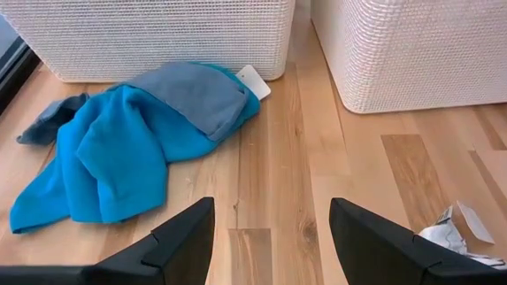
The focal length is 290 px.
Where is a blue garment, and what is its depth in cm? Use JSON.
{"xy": [104, 155], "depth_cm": 27.4}
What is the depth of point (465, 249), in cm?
21.5
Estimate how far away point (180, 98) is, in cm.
30.7
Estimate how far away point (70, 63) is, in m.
0.384
